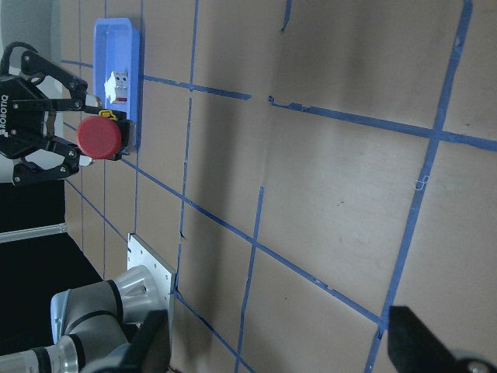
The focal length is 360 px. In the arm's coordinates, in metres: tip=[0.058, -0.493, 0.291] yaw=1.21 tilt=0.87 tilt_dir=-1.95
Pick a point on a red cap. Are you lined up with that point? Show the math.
Red cap: at (97, 135)
Where the gripper would land if lowered straight down: (491, 228)
Error right in the image ~ -0.266 m
Error up in the image ~ 0.097 m
Image right, in the arm's axes = (cos(yaw), sin(yaw)) = (cos(1.21), sin(1.21)) = (0.353, 0.936)
Image up, in the arm's axes = (-sin(yaw), cos(yaw)) = (-0.936, 0.353)
Move = error right * image right + error up * image up = -0.266 * (0.353, 0.936) + 0.097 * (-0.936, 0.353) = (-0.185, -0.215) m
Target = tip + move = (0.058, -0.493) + (-0.185, -0.215) = (-0.127, -0.708) m
Distance to move = sqrt((-0.185)**2 + (-0.215)**2) = 0.284 m
Lined up (within 0.02 m)? 0.284 >= 0.02, so no
